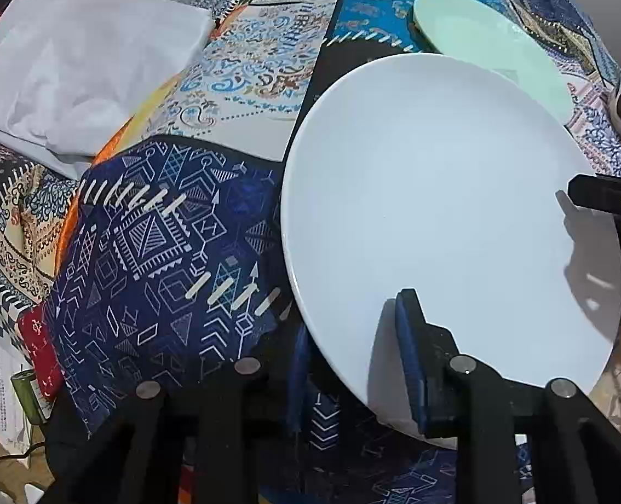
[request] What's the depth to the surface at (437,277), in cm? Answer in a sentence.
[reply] The surface at (437,277) lies at roughly 13.7 cm from the camera.
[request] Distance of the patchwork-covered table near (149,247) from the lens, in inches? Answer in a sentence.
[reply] In camera coordinates, the patchwork-covered table near (149,247) has a depth of 5.5 in.
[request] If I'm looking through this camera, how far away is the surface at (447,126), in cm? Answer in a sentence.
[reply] The depth of the surface at (447,126) is 15.2 cm.
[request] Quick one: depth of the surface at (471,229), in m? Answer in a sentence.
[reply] In this image, the depth of the surface at (471,229) is roughly 0.147 m.
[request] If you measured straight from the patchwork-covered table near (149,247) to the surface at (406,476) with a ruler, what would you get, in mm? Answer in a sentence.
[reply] The actual distance between the patchwork-covered table near (149,247) and the surface at (406,476) is close to 155 mm.
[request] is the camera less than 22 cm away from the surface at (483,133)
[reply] Yes
